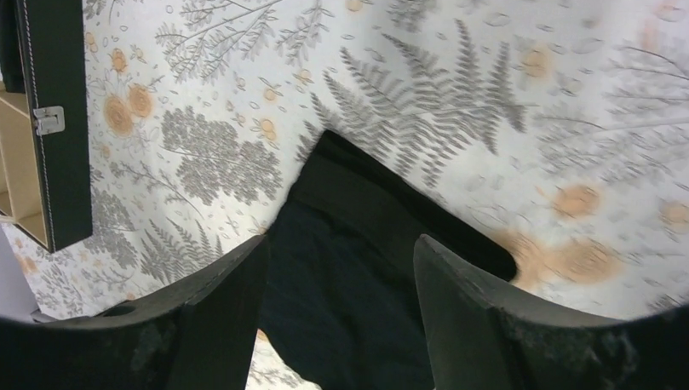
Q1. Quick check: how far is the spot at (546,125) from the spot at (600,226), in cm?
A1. Around 6.6 cm, point to point.

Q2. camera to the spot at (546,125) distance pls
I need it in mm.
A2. Maybe 200 mm.

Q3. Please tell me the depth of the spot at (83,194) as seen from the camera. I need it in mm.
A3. Looks like 414 mm.

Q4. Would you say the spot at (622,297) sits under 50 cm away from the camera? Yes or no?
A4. yes

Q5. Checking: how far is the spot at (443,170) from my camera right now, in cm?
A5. About 23.4 cm from the camera.

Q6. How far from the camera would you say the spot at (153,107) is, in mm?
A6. Estimated at 327 mm.

